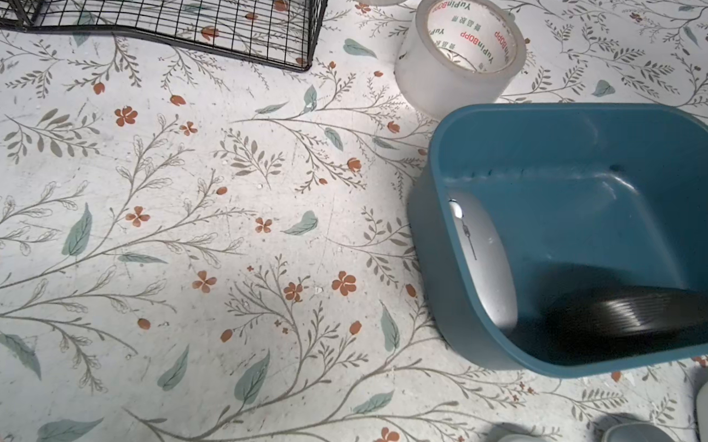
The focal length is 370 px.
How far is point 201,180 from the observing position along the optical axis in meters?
0.255

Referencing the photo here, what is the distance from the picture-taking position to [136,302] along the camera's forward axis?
0.208 metres

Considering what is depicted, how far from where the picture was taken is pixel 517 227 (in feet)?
1.003

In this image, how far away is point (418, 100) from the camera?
0.332m

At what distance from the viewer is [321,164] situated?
288mm

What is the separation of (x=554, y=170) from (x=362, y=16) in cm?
21.7

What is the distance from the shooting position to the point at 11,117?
0.775 feet

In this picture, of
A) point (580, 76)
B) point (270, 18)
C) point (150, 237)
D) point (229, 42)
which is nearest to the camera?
point (150, 237)

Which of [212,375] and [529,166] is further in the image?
[529,166]

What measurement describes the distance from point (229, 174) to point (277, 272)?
3.09 inches

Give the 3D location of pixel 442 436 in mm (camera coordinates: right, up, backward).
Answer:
(54, -125, -224)

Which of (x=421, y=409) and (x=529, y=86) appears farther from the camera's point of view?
(x=529, y=86)

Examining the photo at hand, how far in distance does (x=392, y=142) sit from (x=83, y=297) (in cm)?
24.6

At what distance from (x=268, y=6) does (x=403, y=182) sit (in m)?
0.199

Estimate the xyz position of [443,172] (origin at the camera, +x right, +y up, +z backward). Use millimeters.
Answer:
(66, 33, -298)

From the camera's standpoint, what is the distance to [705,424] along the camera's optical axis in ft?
0.887

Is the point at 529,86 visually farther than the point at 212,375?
Yes

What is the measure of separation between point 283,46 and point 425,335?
0.252 meters

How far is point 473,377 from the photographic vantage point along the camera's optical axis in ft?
0.809

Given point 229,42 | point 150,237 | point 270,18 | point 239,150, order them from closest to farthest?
point 150,237 < point 239,150 < point 229,42 < point 270,18

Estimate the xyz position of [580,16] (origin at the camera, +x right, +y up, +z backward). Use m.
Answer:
(0.247, 0.209, -0.464)

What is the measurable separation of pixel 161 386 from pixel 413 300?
16.8cm

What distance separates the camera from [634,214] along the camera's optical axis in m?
0.342
